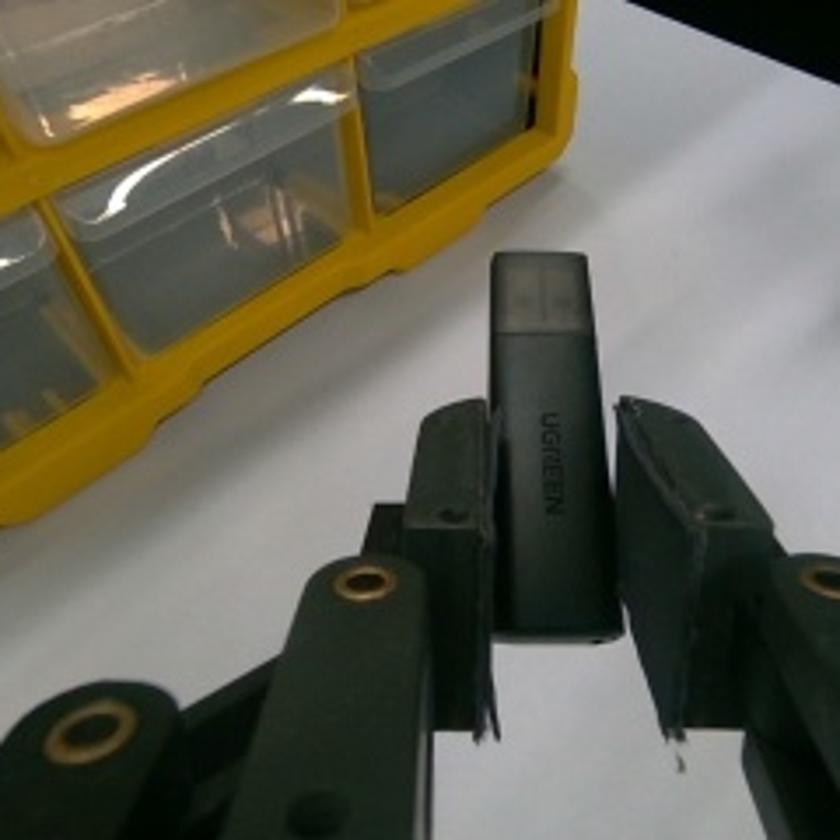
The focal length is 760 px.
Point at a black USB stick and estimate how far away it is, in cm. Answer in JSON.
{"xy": [551, 491], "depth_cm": 9.2}
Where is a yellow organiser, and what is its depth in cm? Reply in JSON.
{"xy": [68, 187], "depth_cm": 22.4}
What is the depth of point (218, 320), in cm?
30.7
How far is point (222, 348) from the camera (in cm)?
30.5
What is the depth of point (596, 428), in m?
0.096
